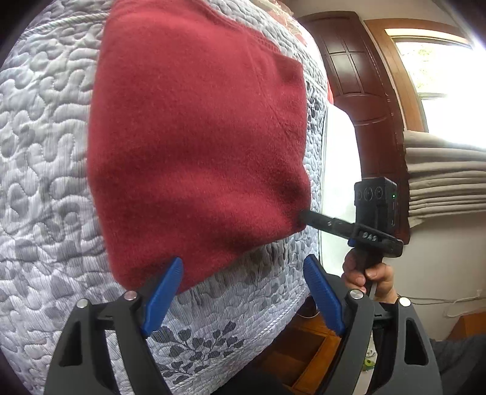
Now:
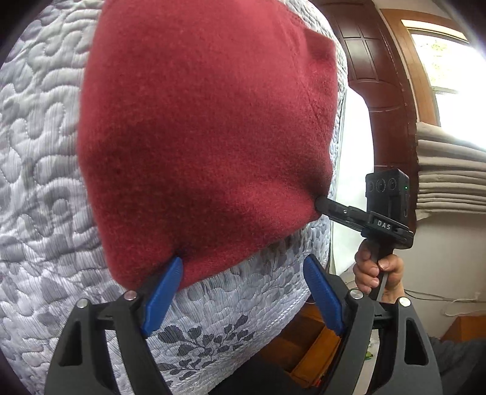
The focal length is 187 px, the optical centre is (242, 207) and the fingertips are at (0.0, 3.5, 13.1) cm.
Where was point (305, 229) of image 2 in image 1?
[288, 243]
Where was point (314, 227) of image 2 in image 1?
[298, 240]
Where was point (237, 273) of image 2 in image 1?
[221, 281]
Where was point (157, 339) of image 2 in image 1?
[150, 338]
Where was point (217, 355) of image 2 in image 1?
[208, 360]
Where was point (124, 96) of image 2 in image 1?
[120, 131]
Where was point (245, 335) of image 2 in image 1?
[234, 342]
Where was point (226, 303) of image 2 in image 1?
[213, 309]
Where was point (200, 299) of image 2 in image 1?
[189, 303]
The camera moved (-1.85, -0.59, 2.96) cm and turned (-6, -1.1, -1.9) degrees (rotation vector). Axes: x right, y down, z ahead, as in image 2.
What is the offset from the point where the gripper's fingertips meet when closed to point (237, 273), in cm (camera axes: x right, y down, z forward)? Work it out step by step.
In image 1: (221, 281)
Lens distortion: too large to triangulate
Estimated depth ≈ 20.8 cm
Right of the camera ≈ -0.6 cm
Down from the camera ≈ 7.7 cm
Offset = (right, down, depth) − fingertips = (-0.6, 7.7, 20.8) − (0.0, 3.5, 13.1) = (-0.6, 4.2, 7.7) cm
Would closing now pinch that exact spot? no
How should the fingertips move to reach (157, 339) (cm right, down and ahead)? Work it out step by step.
In image 1: (150, 338)
Lens distortion: significant, but it mostly cancels in the depth
Without the rotation = (150, 338) rotated by (6, 1.1, 1.9) degrees = (156, 307)
Disparity in y = 307 − 339 = -32 px
Pixels from centre = 307 − 207 = 100 px
Depth = (focal length × move down − pixels from centre × move ahead) ÷ disparity = (187 × (-0.59) − 100 × 2.96) ÷ (-32) = (-110.33 − 296) ÷ (-32) = -406.33 ÷ (-32) = 12.7 cm
Right of the camera ≈ -7.8 cm
Down from the camera ≈ 12.2 cm
Offset = (right, down, depth) − fingertips = (-7.8, 12.2, 12.7) − (0.0, 3.5, 13.1) = (-7.8, 8.7, -0.4) cm
Would closing now pinch that exact spot? no
